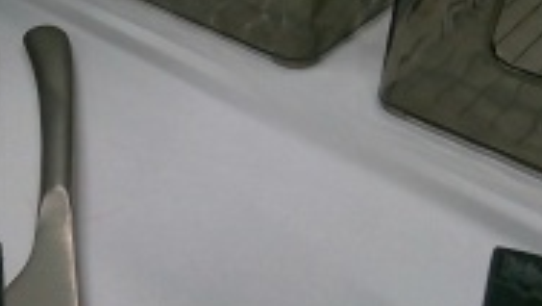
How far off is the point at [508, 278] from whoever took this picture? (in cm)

It's about 8.7 centimeters away.

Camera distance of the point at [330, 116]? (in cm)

Depth: 22.0 centimeters.

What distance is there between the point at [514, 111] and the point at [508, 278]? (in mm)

Approximately 124 millimeters.

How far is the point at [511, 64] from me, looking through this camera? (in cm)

Roughly 19.4 centimeters.

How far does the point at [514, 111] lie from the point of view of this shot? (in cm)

I'd say 20.1 centimeters.

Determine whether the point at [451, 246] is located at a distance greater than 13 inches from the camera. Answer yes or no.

no

